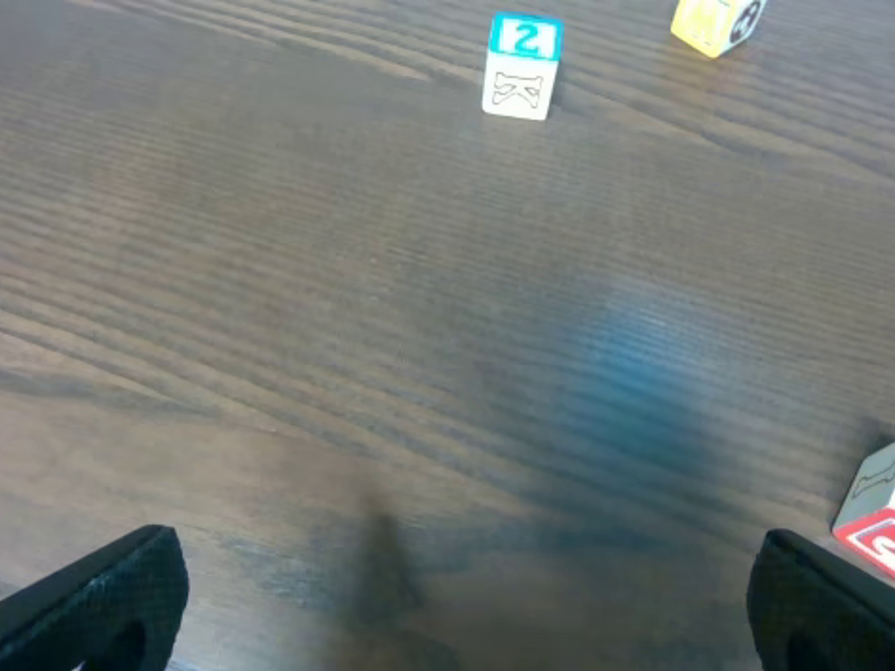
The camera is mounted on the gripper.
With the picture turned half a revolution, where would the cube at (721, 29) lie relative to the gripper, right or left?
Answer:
Left.
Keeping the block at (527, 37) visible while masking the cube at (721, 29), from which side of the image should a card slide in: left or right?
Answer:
Right.
